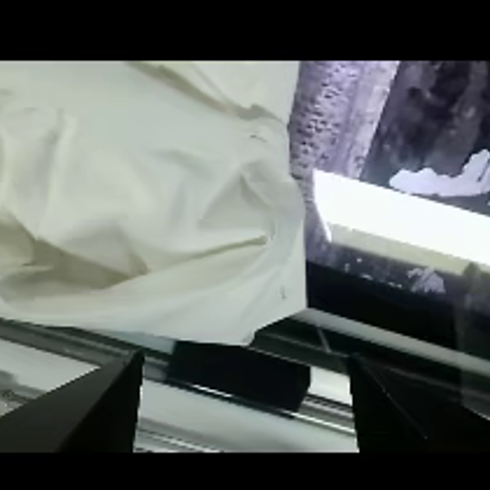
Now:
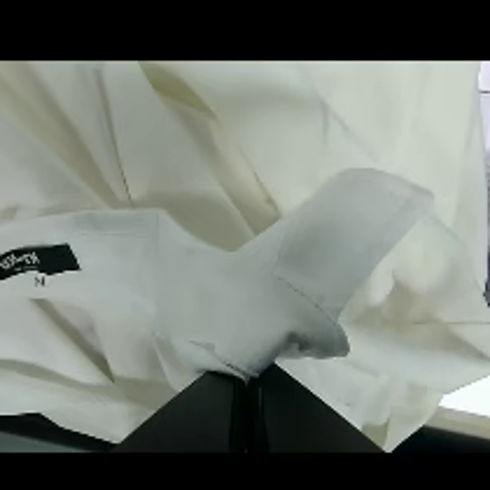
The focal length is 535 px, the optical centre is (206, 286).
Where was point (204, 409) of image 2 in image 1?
on the gripper
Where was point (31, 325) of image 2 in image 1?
out of view
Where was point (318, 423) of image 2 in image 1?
on the gripper
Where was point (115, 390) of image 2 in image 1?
out of view
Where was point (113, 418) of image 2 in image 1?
out of view
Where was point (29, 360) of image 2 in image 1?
out of view
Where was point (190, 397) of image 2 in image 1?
on the gripper
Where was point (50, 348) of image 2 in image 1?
out of view
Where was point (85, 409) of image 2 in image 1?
out of view
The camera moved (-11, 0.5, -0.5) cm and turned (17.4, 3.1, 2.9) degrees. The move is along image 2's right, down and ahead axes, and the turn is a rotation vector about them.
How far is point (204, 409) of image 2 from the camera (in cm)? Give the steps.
Match in image 1: it moves with the camera, so can't triangulate
Estimated depth ≈ 12.3 cm
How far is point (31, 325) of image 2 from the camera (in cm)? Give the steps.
Match in image 1: out of view, so can't triangulate
Estimated depth ≈ 30.4 cm
